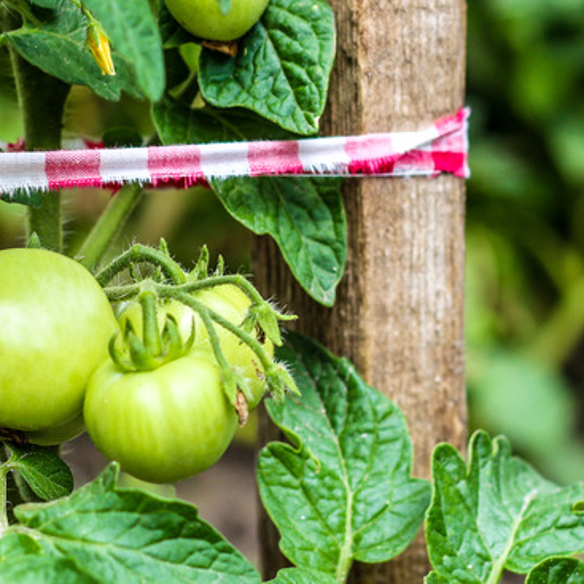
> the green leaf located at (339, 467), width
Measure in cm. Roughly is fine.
Probably around 5 cm.
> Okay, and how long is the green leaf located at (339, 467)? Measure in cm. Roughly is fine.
I make the green leaf located at (339, 467) about 8 cm.
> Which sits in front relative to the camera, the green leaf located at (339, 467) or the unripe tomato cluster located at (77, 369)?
The unripe tomato cluster is nearer.
